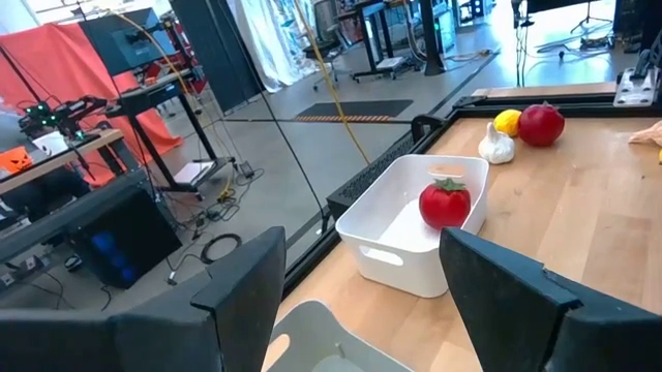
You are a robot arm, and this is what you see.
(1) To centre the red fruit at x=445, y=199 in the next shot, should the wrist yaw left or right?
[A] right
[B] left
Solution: A
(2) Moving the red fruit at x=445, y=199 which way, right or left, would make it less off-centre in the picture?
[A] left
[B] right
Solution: A
